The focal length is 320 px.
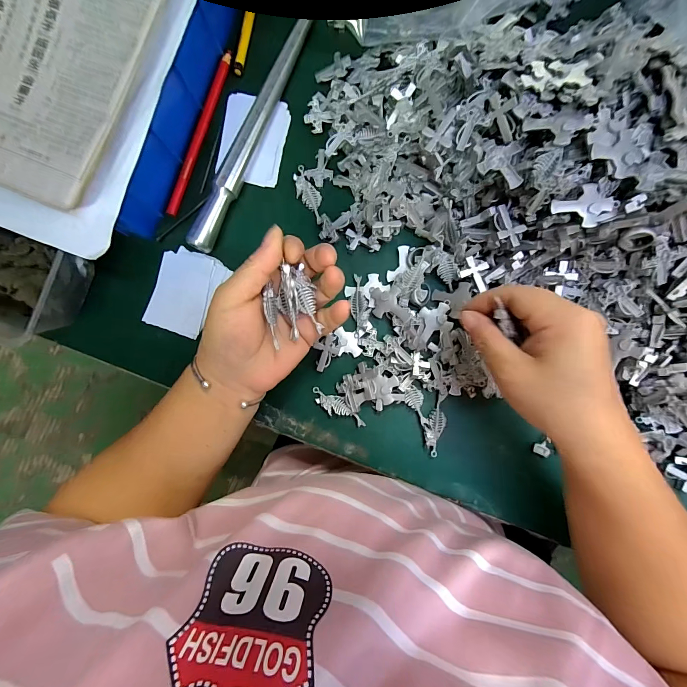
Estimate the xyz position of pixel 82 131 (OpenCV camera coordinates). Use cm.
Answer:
(-17.2, -13.8, 21.2)

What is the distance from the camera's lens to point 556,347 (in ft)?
0.632

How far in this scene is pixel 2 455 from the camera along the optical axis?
3.626 feet

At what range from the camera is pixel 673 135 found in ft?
0.775

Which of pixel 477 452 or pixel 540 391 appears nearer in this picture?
pixel 540 391

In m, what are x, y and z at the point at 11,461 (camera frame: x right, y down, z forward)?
(-1.197, 0.426, 1.116)

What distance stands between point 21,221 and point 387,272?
279 millimetres

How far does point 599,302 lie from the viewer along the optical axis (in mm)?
282

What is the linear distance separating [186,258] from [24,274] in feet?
0.450

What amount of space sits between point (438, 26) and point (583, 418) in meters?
0.341

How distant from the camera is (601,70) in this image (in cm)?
24.4

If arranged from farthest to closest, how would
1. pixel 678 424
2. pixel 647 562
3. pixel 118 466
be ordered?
1. pixel 678 424
2. pixel 118 466
3. pixel 647 562

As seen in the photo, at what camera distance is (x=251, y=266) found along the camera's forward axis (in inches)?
8.14

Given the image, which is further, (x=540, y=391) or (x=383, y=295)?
(x=383, y=295)

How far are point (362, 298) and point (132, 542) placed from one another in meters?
0.238

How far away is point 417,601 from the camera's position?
0.165 meters

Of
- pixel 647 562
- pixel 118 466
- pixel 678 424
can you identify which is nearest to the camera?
pixel 647 562

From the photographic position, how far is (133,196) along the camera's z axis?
28.0 cm

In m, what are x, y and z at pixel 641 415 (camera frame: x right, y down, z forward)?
(0.261, 0.064, 0.292)

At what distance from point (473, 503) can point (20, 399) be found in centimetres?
148.7

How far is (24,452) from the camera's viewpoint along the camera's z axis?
110.6cm

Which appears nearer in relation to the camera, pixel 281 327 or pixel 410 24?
pixel 281 327

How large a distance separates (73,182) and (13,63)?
98 millimetres
